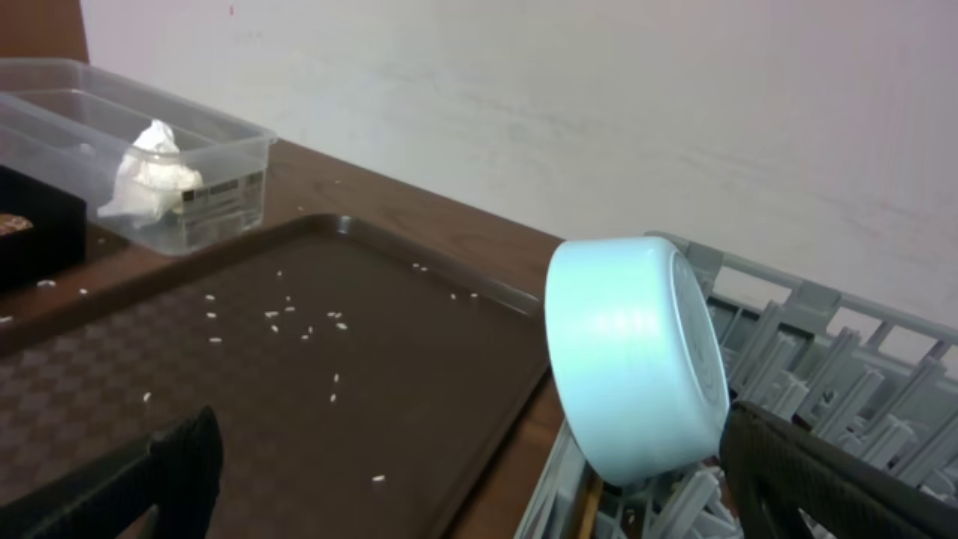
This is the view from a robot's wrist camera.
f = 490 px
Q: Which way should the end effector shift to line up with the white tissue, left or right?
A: left
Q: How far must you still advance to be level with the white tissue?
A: 30.4 cm
